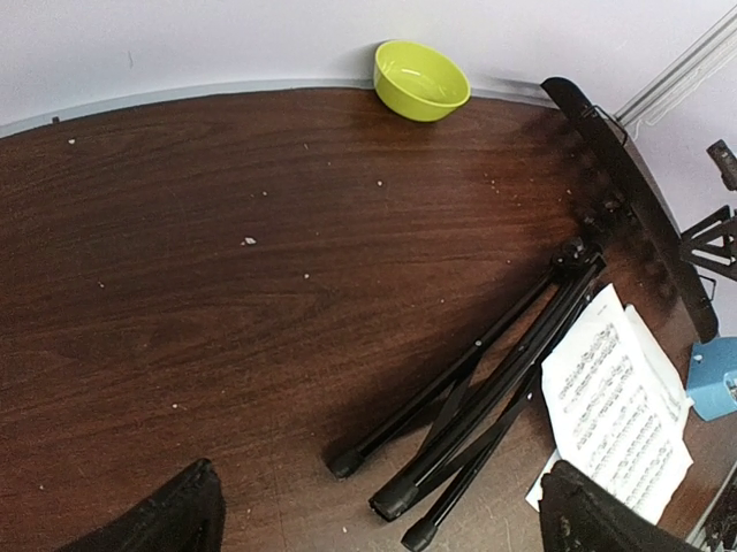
Operator: Give the depth of pixel (328, 193) relative to the camera.
A) 0.716 m
B) 0.343 m
Robot: B) 0.343 m
Operator: Find the distance between pixel (357, 41) and the camera.
A) 0.202 m
B) 0.692 m
C) 0.374 m
D) 1.280 m
Robot: C) 0.374 m
Operator: Depth difference? pixel (483, 339) vs. pixel (107, 403).
A) 0.689 m
B) 0.368 m
C) 0.197 m
D) 0.105 m
Robot: D) 0.105 m
Operator: Checking: how far is pixel (112, 390) from my camera right now?
A) 0.453 m
B) 0.227 m
Robot: B) 0.227 m
Operator: How far away does pixel (116, 240) sit from the point where this was shot?
A) 0.263 m
B) 0.373 m
Robot: A) 0.263 m
